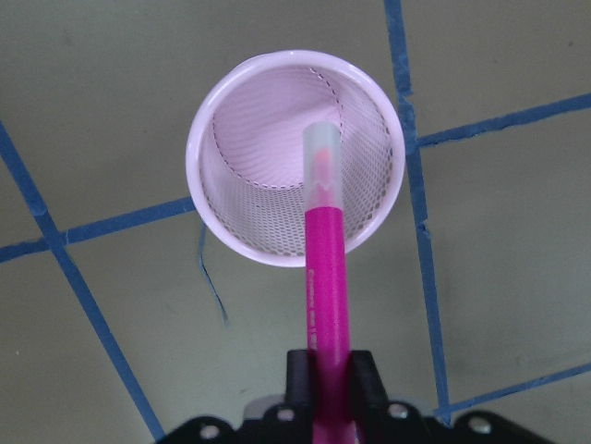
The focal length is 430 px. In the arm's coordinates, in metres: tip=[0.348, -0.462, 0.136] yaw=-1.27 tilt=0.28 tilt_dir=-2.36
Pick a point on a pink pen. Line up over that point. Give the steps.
Pink pen: pixel (323, 193)
Going straight down, the gripper lands at: (328, 376)
Offset right in the image: about 0.005 m
Offset up in the image: about 0.060 m
Image right, in the arm's axes = (cos(yaw), sin(yaw)) = (cos(-1.27), sin(-1.27)) = (0.296, -0.955)
Image up, in the arm's axes = (-sin(yaw), cos(yaw)) = (0.955, 0.296)
Move = offset right * image right + offset up * image up = 0.005 * (0.296, -0.955) + 0.060 * (0.955, 0.296) = (0.059, 0.013) m
Target = tip + move = (0.348, -0.462) + (0.059, 0.013) = (0.407, -0.449) m
Length of the move = sqrt(0.059^2 + 0.013^2) = 0.060 m
Lined up before moving (within 0.02 m)? 0.060 >= 0.02, so no
